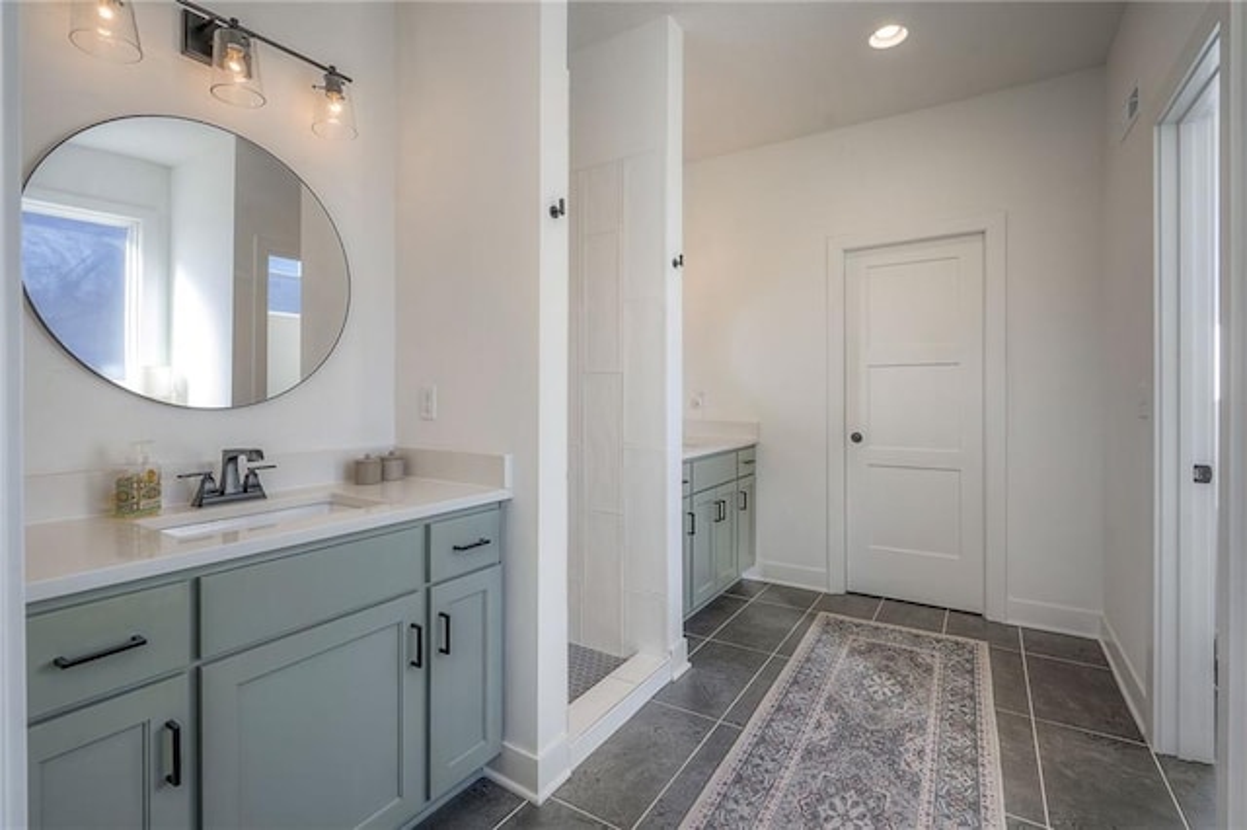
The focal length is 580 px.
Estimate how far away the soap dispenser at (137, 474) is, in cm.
144.4
